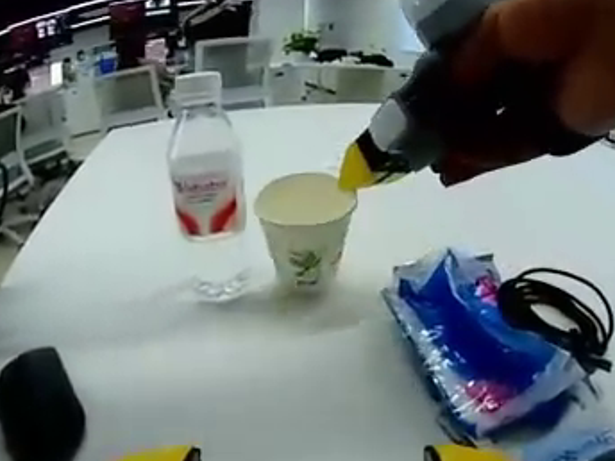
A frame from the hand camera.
lens-to-point at <326, 129> distance	82.6 cm
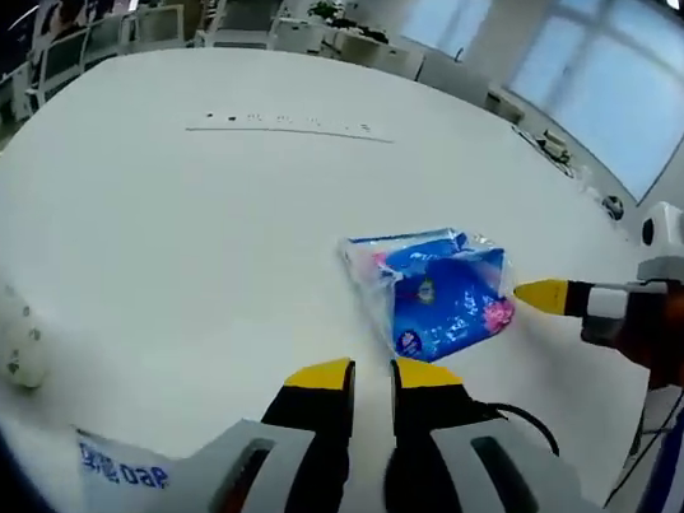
lens-to-point at <296, 38> distance	215.7 cm
